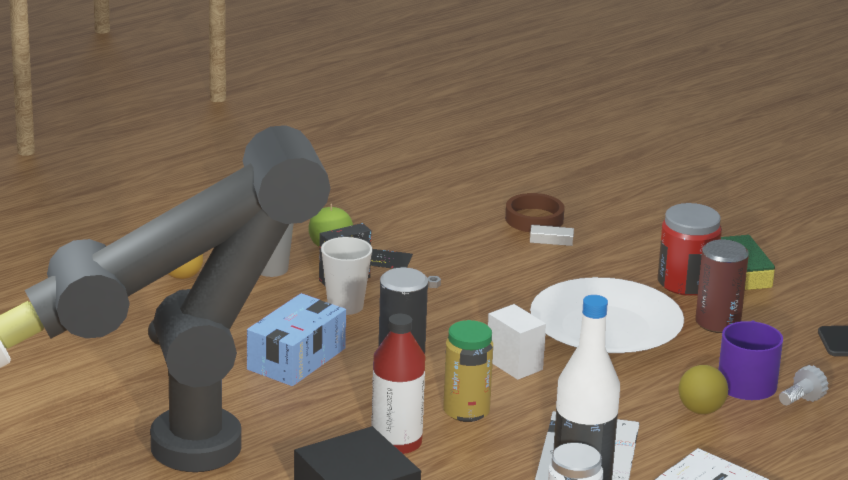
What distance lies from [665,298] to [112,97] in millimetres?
1143

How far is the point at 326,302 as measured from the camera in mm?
3182

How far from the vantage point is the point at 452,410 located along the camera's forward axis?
9.937 feet

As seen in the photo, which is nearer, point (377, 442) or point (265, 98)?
point (377, 442)

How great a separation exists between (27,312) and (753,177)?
140.5 cm

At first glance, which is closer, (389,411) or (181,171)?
(389,411)

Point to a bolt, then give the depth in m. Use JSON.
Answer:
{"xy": [806, 386], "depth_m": 3.088}

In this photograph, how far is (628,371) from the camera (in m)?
3.168

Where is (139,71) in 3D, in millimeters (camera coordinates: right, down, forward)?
(-507, -300, 4048)

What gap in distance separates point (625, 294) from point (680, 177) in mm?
452

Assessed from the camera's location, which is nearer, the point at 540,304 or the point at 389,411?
the point at 389,411

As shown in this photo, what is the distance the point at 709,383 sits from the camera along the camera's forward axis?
119.47 inches

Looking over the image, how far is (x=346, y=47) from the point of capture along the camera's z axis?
4178 mm

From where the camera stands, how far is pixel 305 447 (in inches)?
112.63

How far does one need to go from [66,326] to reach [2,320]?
8.1 cm

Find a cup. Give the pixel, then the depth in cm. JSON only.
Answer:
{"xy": [346, 272], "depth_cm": 324.3}

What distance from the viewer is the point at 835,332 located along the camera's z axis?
327.0 centimetres

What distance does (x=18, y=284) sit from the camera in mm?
3334

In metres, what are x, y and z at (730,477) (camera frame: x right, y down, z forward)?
(0.381, 0.295, 2.824)
